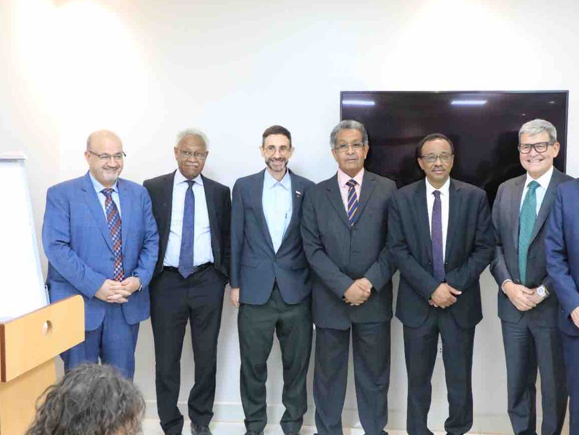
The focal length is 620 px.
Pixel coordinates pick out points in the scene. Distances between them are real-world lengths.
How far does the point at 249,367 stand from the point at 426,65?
86.6 inches

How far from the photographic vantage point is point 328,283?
3418 millimetres

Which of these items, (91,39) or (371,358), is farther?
(91,39)

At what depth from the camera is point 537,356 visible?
10.9 feet

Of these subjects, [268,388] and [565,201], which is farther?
[268,388]

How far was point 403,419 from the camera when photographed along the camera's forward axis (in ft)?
13.4

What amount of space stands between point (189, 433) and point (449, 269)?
78.4 inches

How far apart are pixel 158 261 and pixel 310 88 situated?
1489 millimetres

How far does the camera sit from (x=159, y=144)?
428cm

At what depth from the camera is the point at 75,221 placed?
338cm

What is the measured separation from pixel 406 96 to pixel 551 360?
1.75 meters

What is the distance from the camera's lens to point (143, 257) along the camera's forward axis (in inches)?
140

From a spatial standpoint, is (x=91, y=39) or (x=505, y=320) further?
(x=91, y=39)

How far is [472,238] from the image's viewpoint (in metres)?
3.37

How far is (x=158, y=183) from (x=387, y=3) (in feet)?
6.07

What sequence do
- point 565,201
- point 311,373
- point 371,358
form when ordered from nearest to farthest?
point 565,201
point 371,358
point 311,373

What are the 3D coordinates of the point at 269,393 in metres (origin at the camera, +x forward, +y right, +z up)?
(4.29, -0.14, -1.21)

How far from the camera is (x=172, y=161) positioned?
4285 mm

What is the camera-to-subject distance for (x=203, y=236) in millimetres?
3758

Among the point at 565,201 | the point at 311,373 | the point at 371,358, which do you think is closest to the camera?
the point at 565,201

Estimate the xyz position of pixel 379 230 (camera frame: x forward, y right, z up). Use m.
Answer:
(3.48, 0.51, -0.07)

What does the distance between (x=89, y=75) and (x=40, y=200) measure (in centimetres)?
93

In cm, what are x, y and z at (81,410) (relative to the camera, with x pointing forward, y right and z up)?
(146, -47, -44)
